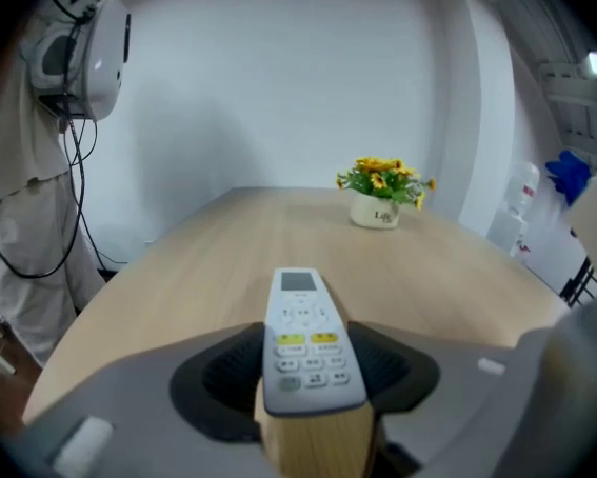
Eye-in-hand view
Can you tell how far the spot at pixel (298, 305) is from the camera? (Unit: cm) No need to be exact. Format: JSON
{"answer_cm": 11}
Which is the far one, the spot at pixel (277, 250) or the spot at pixel (344, 340)? Format: JSON
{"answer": "spot at pixel (277, 250)"}
How far off is the spot at pixel (357, 271) from whoever took this picture? (Unit: cm) No need to be exact. Format: JSON
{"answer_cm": 23}
How far into the scene is the spot at pixel (408, 176), counting from the camera? (Unit: cm) No need to be exact. Format: JSON
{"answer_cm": 32}
Tell me how much more distant the spot at pixel (318, 160) is than the spot at pixel (379, 228). (Unit: cm) No need to be exact. Format: JSON
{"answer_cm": 37}
Report the point-to-point distance between the spot at pixel (277, 250) and the spot at pixel (298, 305). (Unit: cm) No need to be exact. Format: JSON
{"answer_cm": 18}
